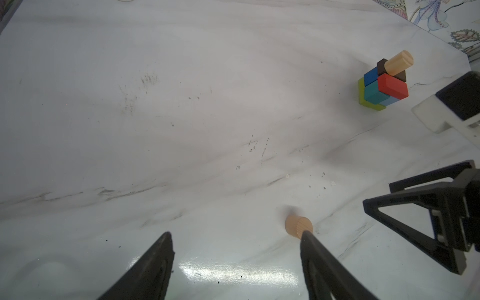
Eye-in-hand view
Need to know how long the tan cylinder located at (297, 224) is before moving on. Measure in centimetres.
3.9 cm

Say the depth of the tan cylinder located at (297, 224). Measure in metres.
0.239 m

